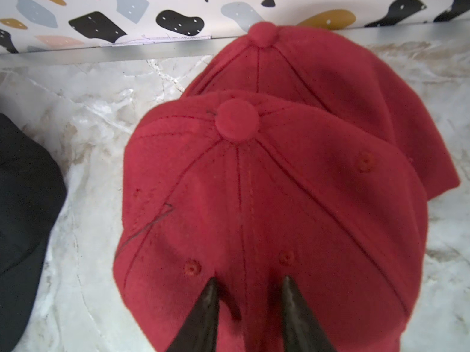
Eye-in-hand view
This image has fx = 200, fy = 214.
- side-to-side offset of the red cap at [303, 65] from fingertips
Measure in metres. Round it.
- Around 0.03 metres right.
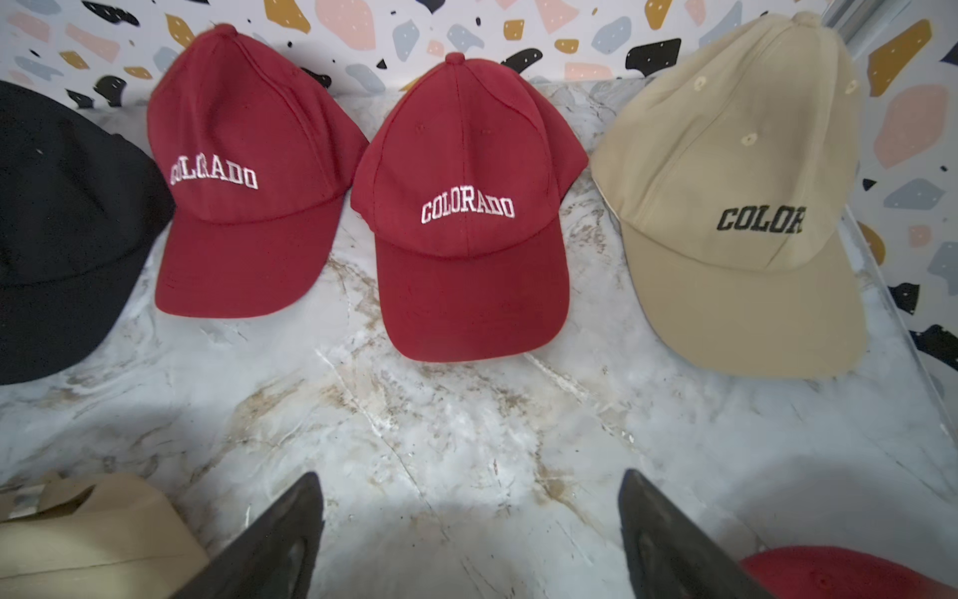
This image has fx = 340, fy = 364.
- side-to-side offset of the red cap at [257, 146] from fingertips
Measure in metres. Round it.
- Around 0.18 metres left.
